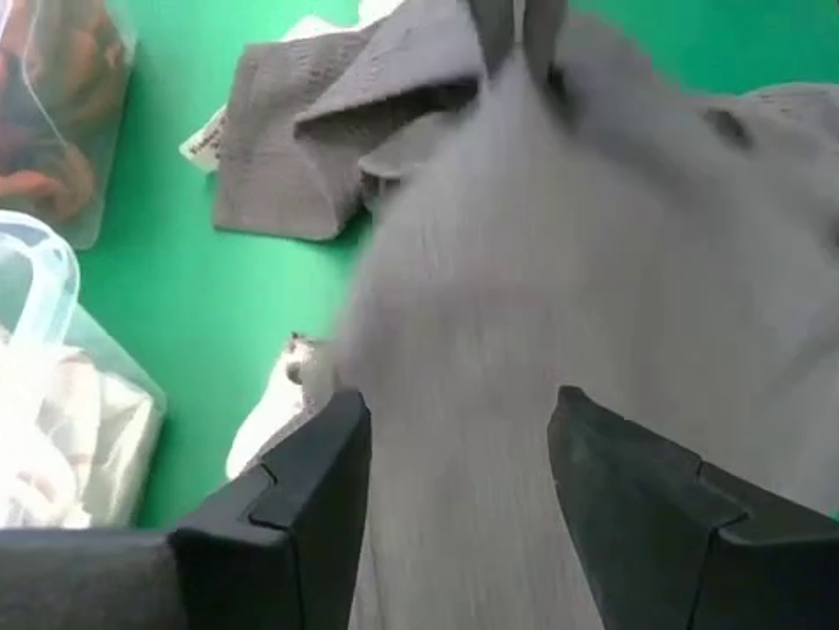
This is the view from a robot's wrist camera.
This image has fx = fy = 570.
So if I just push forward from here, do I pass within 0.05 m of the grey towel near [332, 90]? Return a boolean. False
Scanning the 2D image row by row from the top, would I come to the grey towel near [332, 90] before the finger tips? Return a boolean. True.
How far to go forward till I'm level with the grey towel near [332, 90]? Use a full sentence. The grey towel near [332, 90] lies ahead of the gripper tips, along the gripper axis, by 11.4 in.
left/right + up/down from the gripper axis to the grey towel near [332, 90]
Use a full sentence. Aligning the claw with the grey towel near [332, 90] in gripper coordinates takes 2.3 in left and 2.8 in up.
